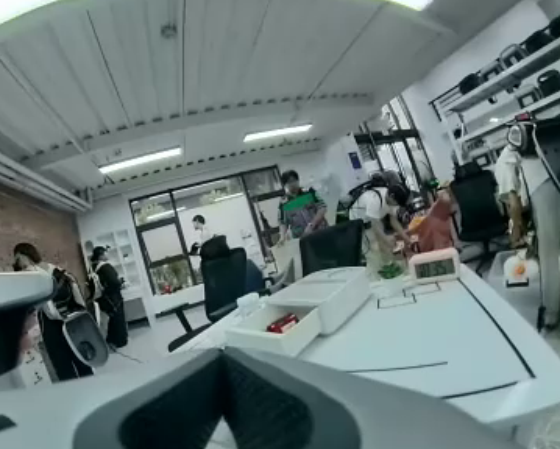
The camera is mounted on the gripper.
Between the spot at pixel 228,203 and the spot at pixel 58,162, how far is it?
A. 0.33 m
B. 2.86 m
C. 0.68 m
D. 1.40 m
=> B
Checking: how far is the spot at pixel 58,162 from my camera right now?
A. 1.41 m
B. 2.13 m
C. 4.83 m
D. 3.21 m
=> B
I'm wondering how far the spot at pixel 245,41 is from the spot at pixel 351,292.
A. 1.30 m
B. 2.45 m
C. 4.61 m
=> B
